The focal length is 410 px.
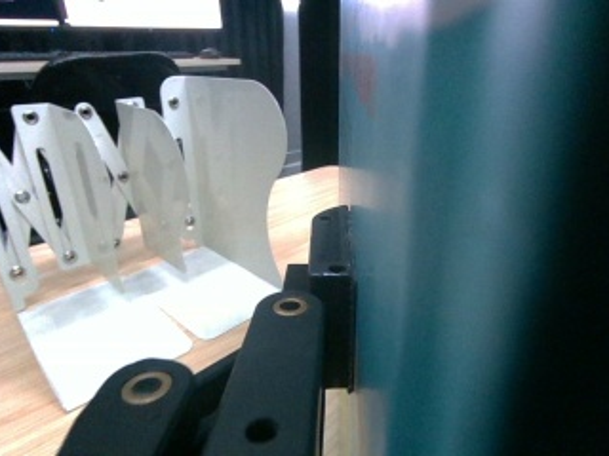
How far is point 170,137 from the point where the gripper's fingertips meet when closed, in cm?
23.0

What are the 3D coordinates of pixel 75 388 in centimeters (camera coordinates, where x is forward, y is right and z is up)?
(26.5, -14.3, -10.0)

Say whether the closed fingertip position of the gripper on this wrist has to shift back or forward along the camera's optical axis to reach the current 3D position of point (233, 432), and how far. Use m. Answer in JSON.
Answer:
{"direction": "back", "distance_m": 0.058}

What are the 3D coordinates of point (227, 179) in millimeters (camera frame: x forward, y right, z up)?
(373, -68, 43)

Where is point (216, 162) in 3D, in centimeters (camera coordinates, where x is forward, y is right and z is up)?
(37.8, -7.9, 5.9)

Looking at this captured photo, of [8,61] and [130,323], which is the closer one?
[130,323]

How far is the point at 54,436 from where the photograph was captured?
0.773ft

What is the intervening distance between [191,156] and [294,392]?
367 mm

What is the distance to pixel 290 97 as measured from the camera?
2.475 meters

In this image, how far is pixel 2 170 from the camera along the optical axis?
1.013 ft

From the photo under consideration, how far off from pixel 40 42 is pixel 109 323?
5.303ft

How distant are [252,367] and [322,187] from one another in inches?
21.92

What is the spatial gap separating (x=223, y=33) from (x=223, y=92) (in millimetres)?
1908

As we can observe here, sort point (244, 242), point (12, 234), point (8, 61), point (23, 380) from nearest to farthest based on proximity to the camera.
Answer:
1. point (23, 380)
2. point (12, 234)
3. point (244, 242)
4. point (8, 61)

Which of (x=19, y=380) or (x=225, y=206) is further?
(x=225, y=206)

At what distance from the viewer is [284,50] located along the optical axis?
2.370 metres

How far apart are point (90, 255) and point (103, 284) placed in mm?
30

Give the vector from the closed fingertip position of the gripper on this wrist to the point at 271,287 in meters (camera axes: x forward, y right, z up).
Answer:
(0.255, -0.045, -0.045)

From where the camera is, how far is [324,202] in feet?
1.840

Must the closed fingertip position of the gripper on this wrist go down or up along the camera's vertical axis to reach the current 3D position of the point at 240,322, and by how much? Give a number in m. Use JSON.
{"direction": "down", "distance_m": 0.065}

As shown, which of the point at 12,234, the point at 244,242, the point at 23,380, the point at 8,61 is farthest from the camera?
the point at 8,61

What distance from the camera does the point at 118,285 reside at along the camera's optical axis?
321mm

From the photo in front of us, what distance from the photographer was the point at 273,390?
6.2cm

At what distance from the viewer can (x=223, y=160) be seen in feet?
1.210

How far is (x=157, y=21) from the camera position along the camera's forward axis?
5.416 ft

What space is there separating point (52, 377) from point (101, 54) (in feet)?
3.600
